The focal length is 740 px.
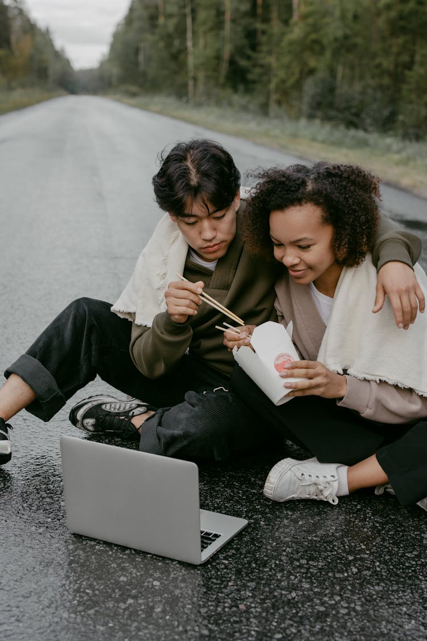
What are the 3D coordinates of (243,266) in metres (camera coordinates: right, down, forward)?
(0.11, -0.20, 2.78)

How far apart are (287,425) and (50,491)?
85 cm

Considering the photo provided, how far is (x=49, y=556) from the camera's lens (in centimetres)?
217

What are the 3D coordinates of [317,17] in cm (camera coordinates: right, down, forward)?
(549, -1589, 3909)

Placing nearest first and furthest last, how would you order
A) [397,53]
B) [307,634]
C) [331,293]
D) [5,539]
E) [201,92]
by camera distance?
[307,634]
[5,539]
[331,293]
[397,53]
[201,92]

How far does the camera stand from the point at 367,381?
2502 mm

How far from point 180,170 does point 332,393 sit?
955mm

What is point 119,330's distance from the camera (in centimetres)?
295

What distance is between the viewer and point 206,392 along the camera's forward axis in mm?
2797

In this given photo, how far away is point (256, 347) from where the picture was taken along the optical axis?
231cm

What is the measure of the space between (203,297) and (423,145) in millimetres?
15760

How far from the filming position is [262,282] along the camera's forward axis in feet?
9.21

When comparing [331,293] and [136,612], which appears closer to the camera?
[136,612]

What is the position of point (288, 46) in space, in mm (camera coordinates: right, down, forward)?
(4122, -15077, 40938)

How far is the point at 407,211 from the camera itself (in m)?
8.50

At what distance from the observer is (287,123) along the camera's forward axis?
84.1ft

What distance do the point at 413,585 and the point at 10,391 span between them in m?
1.57

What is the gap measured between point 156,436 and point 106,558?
621 mm

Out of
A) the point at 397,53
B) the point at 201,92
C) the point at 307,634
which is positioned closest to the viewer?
the point at 307,634

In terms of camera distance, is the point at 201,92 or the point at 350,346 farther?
the point at 201,92

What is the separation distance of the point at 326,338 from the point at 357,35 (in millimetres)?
39023

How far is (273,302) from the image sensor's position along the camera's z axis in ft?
9.32
